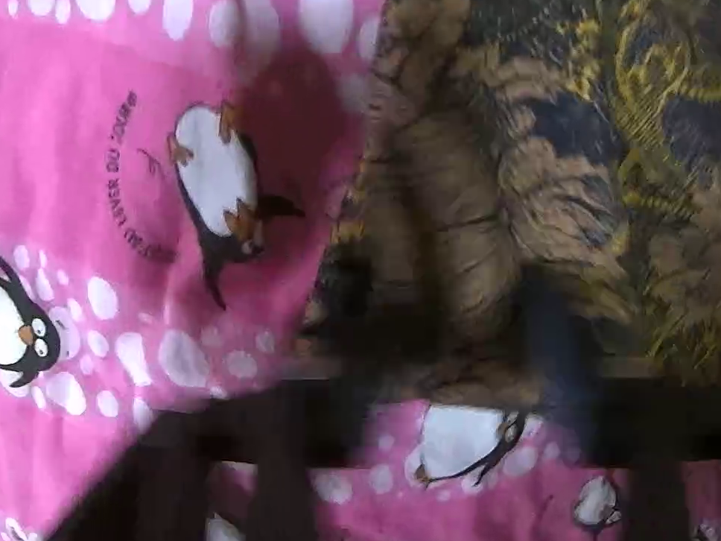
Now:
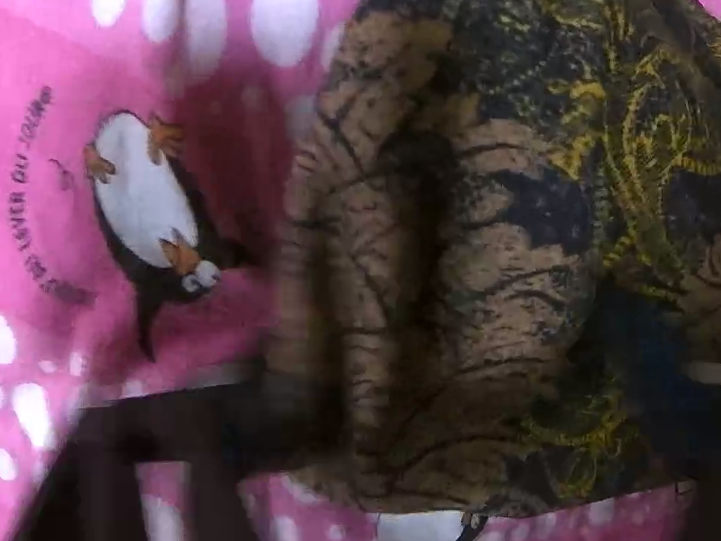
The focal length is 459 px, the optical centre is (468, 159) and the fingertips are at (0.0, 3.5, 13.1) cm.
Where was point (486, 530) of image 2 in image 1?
[521, 444]
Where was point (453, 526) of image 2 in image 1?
[490, 435]
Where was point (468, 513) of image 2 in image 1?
[503, 424]
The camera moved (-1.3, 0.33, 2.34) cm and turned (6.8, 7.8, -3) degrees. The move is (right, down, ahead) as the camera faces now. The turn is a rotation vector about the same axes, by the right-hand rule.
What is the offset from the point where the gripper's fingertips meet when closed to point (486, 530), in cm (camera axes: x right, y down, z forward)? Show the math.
Match in image 1: (521, 444)
Lens distortion: significant, but it mostly cancels in the depth
With the camera's turn undone = (521, 444) rotated by (-6.8, -7.8, 3) degrees = (442, 525)
Disparity in x = 442 - 486 = -44 px
Pixels from centre = 442 - 468 = -26 px
Depth = (focal length * move right - pixels from centre * move ahead) / disparity = (459 * (-1.3) - (-26) * 2.34) / (-44) = (-596.7 - (-60.84)) / (-44) = -535.86 / (-44) = 12.2 cm
Right of the camera ~ 0.6 cm
Down from the camera ~ 13.0 cm
From the fingertips = (right, down, depth) - fingertips = (0.6, 13.0, 12.2) - (0.0, 3.5, 13.1) = (0.6, 9.5, -0.9) cm
Between the fingers? no
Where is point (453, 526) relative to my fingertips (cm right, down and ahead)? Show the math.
Match in image 1: (490, 435)
Lens distortion: too large to triangulate
Depth by eye ~ 11.3 cm
Right of the camera ~ -0.5 cm
Down from the camera ~ 11.8 cm
From the fingertips = (right, down, depth) - fingertips = (-0.5, 11.8, 11.3) - (0.0, 3.5, 13.1) = (-0.5, 8.3, -1.8) cm
Between the fingers? no
